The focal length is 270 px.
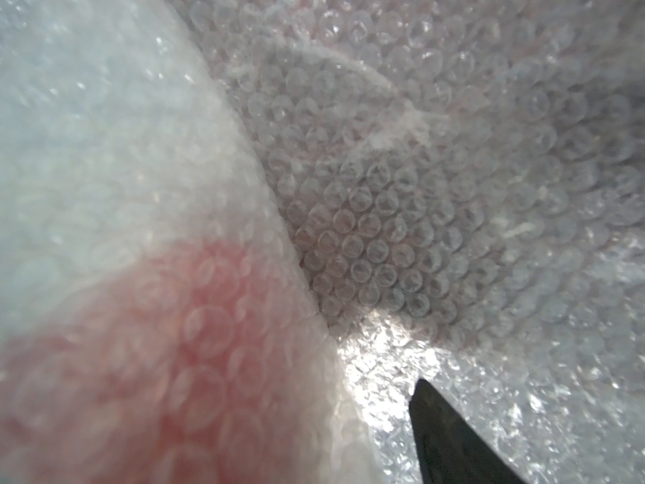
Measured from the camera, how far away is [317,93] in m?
0.106

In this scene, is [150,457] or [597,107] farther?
[597,107]

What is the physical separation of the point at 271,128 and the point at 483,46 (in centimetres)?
8.0

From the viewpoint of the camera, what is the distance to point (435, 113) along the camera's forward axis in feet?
0.332

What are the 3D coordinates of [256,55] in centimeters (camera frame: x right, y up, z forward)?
(-2.6, 6.9, 10.5)

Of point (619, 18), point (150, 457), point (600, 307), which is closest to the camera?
point (150, 457)

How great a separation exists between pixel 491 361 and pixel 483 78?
0.342 feet

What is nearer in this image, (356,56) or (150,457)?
(150,457)

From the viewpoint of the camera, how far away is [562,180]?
10.0 centimetres

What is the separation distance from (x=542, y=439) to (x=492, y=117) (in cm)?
12.9

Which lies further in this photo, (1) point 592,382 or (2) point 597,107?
(1) point 592,382

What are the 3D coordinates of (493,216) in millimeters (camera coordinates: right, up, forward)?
(65, 9, 106)

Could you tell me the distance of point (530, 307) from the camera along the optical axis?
11.1 cm

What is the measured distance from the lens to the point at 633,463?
0.118 m

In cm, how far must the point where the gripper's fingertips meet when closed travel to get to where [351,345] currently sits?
3.7

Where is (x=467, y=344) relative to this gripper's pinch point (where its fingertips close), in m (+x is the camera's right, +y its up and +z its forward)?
(0.064, 0.009, 0.023)

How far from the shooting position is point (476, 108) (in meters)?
0.099

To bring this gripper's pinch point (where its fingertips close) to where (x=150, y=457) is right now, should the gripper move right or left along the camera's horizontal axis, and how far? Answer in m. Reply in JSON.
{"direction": "left", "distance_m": 0.037}

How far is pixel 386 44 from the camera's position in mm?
99

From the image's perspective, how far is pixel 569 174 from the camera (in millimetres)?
99

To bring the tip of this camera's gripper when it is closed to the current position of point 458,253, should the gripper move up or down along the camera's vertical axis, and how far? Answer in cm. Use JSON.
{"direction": "up", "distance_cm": 4.5}

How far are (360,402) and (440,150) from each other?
112 millimetres

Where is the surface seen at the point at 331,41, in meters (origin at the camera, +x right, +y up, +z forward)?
(0.003, 0.070, 0.101)

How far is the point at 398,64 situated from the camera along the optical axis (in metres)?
0.099

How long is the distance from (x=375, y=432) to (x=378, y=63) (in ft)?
0.502

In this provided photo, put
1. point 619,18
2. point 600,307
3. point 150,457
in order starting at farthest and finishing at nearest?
point 600,307 → point 619,18 → point 150,457

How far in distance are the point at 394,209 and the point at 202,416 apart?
0.094 meters
